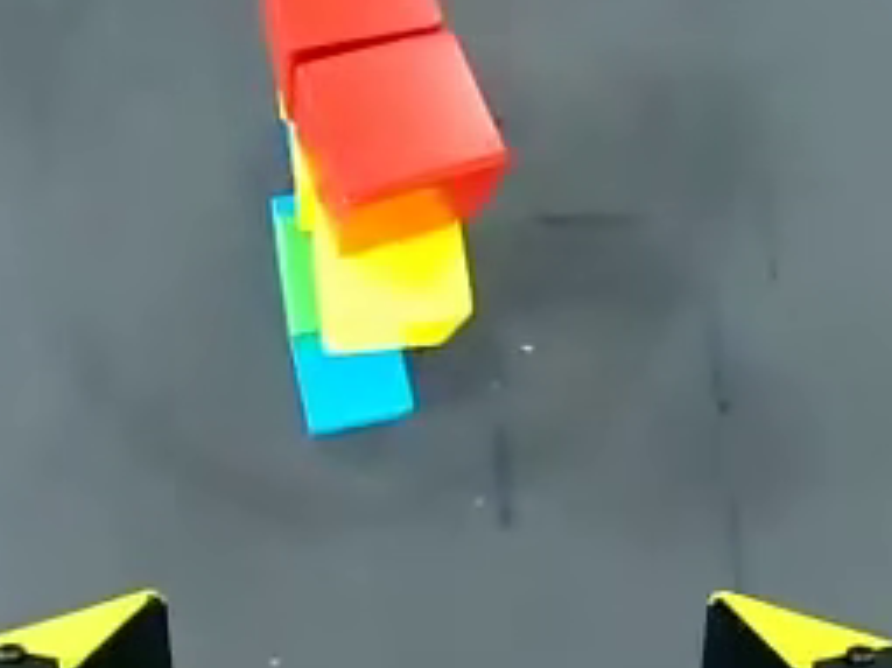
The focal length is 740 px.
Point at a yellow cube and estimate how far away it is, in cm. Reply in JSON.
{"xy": [397, 292], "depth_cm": 14.8}
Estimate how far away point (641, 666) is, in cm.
23.2
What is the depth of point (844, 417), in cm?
26.2
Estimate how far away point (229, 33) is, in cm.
24.5
